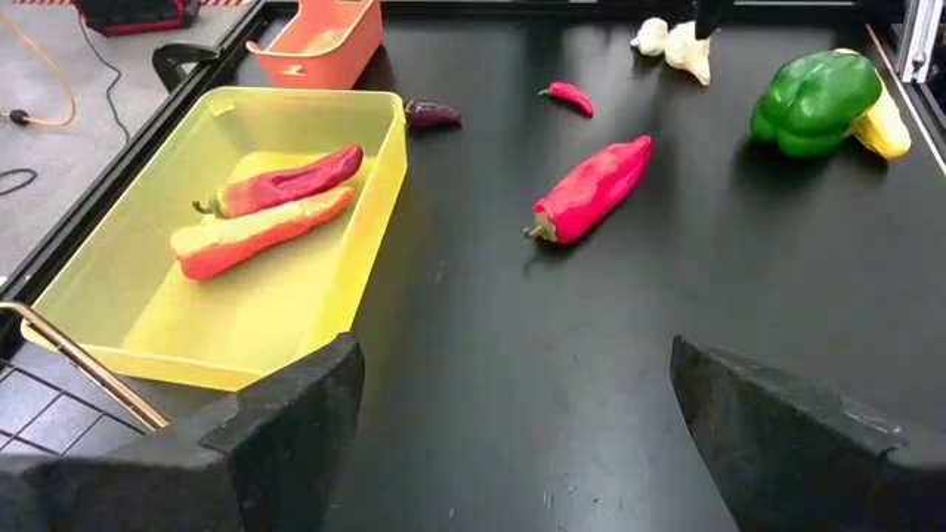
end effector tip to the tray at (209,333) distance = 32.3 cm.
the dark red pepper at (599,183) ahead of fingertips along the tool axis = 27.6 cm.
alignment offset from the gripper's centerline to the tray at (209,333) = 21.0 cm to the left / 10.9 cm down.
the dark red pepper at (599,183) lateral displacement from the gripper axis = 8.4 cm to the right.
